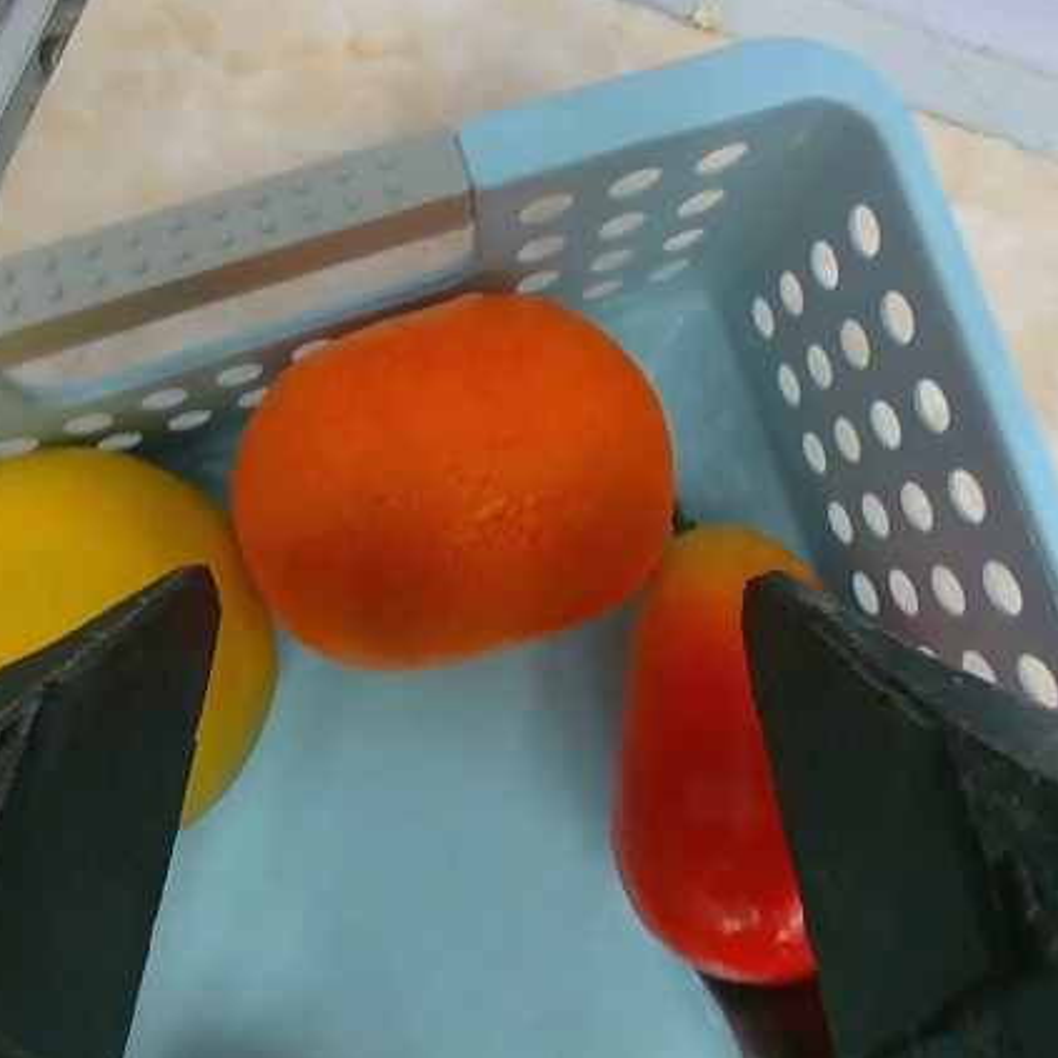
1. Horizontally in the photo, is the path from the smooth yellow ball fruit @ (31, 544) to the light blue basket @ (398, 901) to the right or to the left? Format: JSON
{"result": "right"}
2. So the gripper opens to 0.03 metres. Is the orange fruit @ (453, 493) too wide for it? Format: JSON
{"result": true}
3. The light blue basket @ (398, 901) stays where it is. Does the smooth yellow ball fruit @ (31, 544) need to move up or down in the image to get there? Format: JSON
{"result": "down"}
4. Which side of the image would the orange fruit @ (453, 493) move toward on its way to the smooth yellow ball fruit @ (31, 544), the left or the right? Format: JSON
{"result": "left"}
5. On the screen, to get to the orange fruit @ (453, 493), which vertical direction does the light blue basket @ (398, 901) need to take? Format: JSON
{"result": "up"}
